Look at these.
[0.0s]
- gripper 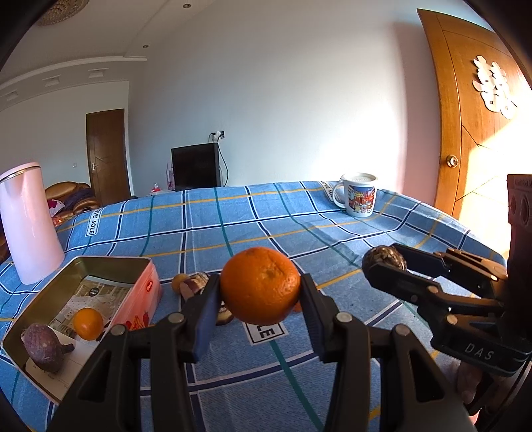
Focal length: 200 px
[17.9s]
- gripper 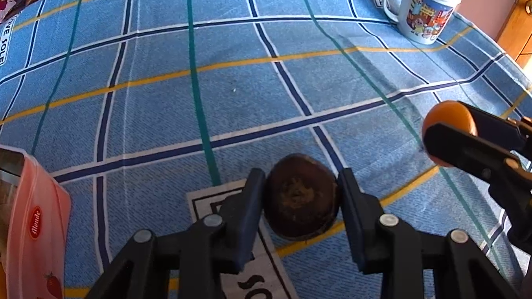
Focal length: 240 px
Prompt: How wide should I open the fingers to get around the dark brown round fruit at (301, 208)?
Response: About 3.6 cm across.

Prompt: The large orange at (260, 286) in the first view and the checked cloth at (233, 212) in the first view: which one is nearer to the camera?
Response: The large orange is nearer the lens.

